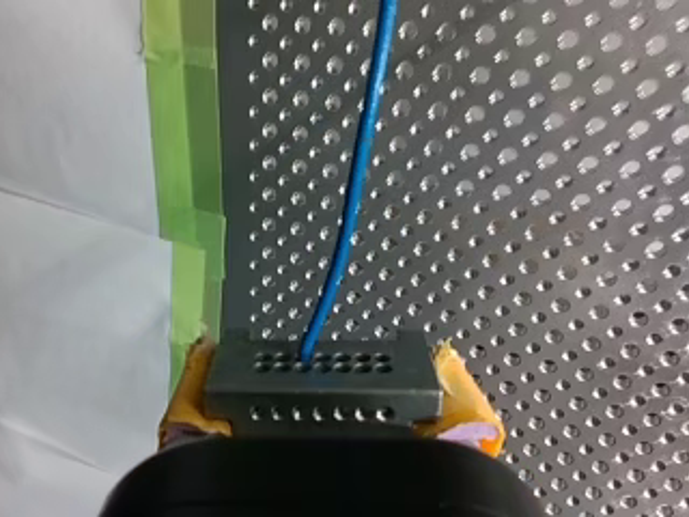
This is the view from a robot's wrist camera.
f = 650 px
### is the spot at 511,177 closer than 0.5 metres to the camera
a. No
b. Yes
b. Yes

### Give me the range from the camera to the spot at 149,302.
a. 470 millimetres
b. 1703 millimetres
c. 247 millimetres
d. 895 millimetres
a. 470 millimetres

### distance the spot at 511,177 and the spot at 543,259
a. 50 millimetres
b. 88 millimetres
a. 50 millimetres

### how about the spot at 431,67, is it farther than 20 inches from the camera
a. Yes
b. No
b. No

